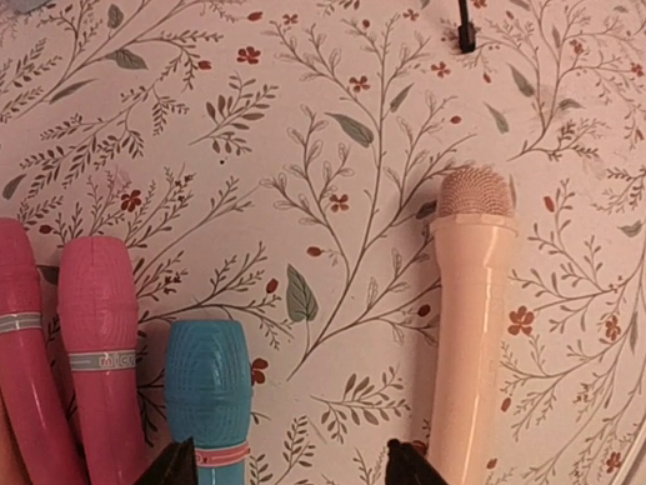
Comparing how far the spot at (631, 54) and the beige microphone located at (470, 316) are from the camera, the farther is the spot at (631, 54).
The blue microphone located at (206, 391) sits 18.5 centimeters from the camera.
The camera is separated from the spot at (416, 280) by 24.2 centimeters.
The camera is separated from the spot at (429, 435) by 22.0 centimeters.
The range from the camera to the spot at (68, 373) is 21.5 centimeters.
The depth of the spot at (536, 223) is 25.6 centimeters.
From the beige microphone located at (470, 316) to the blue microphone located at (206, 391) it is 13.5 centimeters.
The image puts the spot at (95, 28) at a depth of 27.7 centimeters.
